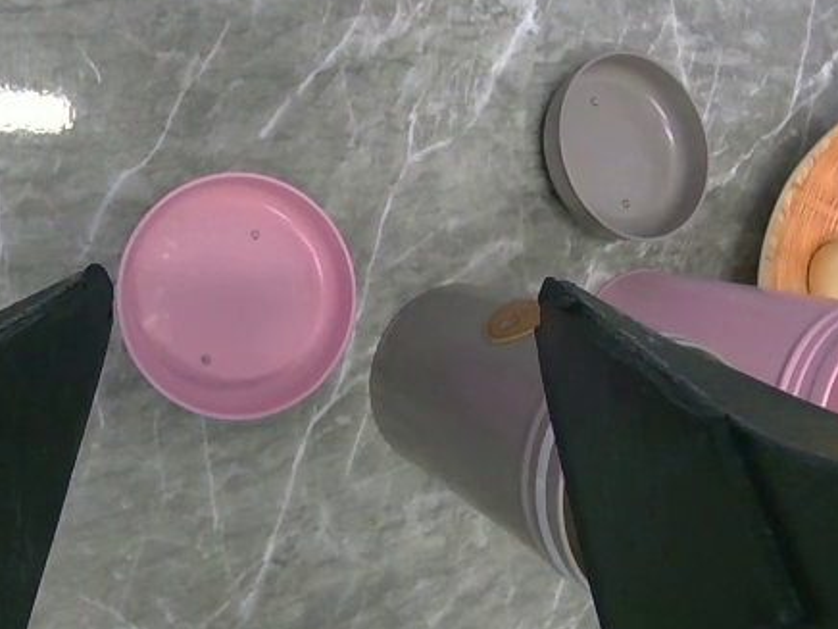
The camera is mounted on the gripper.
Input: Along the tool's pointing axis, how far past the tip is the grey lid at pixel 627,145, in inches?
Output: I'd say 9 inches.
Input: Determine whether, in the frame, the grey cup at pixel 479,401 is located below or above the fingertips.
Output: The grey cup at pixel 479,401 appears below the fingertips in the frame.
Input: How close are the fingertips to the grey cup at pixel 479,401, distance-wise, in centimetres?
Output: About 19 centimetres.
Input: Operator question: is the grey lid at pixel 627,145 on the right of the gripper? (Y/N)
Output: Y
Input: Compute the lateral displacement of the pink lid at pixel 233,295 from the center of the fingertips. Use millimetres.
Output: About 52 millimetres left.
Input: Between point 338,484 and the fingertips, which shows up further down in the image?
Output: In the image, point 338,484 appears further down.
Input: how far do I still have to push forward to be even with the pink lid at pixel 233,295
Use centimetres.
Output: 11 centimetres forward.
